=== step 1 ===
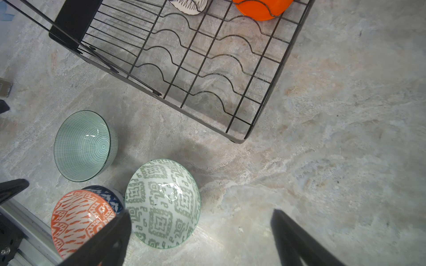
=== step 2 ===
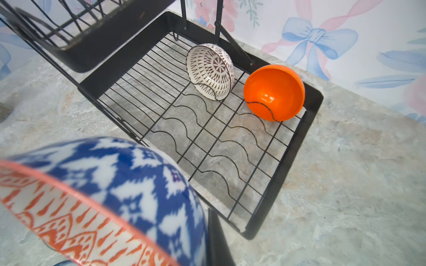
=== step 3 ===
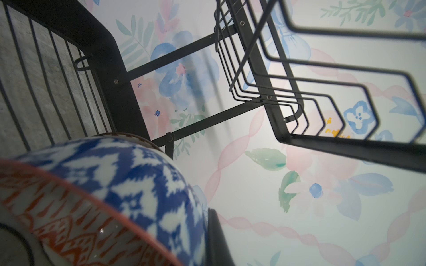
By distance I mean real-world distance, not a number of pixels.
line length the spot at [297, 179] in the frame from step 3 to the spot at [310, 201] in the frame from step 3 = 2.1 in
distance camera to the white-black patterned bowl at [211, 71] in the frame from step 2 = 13.5 in
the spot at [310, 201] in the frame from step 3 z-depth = 12.9 in
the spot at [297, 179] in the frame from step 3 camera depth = 12.8 in
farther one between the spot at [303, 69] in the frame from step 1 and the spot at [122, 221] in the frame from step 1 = the spot at [303, 69] in the frame from step 1
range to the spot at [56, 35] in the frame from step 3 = 7.1 in
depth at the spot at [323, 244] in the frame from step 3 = 13.1 in
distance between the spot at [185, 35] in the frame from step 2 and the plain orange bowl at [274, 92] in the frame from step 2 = 10.5 in
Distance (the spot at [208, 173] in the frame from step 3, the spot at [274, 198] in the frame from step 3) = 6.1 in
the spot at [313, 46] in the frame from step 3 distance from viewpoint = 12.0 in
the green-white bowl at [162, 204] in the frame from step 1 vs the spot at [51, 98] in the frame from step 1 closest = the green-white bowl at [162, 204] in the frame from step 1
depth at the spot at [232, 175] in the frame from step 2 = 11.8 in
